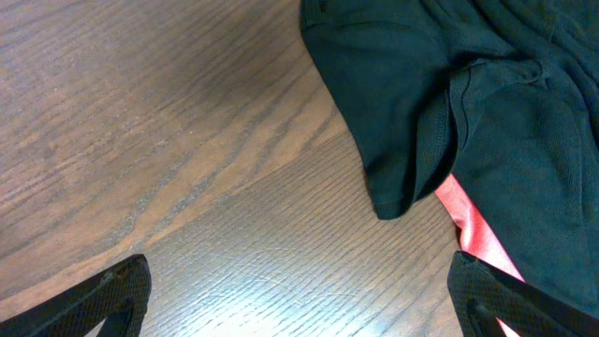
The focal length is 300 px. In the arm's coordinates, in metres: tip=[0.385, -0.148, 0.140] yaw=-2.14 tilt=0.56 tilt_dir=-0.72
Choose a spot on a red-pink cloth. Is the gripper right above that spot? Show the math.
Red-pink cloth: pixel (479, 242)
Going straight down, the gripper lands at: (280, 233)
Offset right in the picture ≈ 0.165 m
Offset up in the picture ≈ -0.009 m
Picture right, in the arm's axes = (cos(yaw), sin(yaw)) = (cos(-2.14), sin(-2.14)) = (-0.539, -0.842)
Picture up, in the arm's axes = (-sin(yaw), cos(yaw)) = (0.842, -0.539)
Move = offset right × picture right + offset up × picture up = 0.165 × (-0.539, -0.842) + (-0.009) × (0.842, -0.539) = (-0.097, -0.134) m
Goal = tip + move = (0.385, -0.148) + (-0.097, -0.134) = (0.288, -0.282) m
Distance to move = √((-0.097)² + (-0.134)²) = 0.165 m
Lined up (within 0.02 m)? 0.165 ≥ 0.02, so no
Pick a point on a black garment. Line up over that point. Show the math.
Black garment: pixel (460, 78)
Going straight down, the gripper lands at: (280, 233)
Offset right in the picture ≈ 0.138 m
Offset up in the picture ≈ 0.120 m
Picture right, in the arm's axes = (cos(yaw), sin(yaw)) = (cos(-2.14), sin(-2.14)) = (-0.539, -0.842)
Picture up, in the arm's axes = (-sin(yaw), cos(yaw)) = (0.842, -0.539)
Move = offset right × picture right + offset up × picture up = 0.138 × (-0.539, -0.842) + 0.120 × (0.842, -0.539) = (0.027, -0.181) m
Goal = tip + move = (0.385, -0.148) + (0.027, -0.181) = (0.412, -0.329) m
Distance to move = √(0.027² + (-0.181)²) = 0.183 m
Lined up to begin with (within 0.02 m)? 0.183 ≥ 0.02, so no
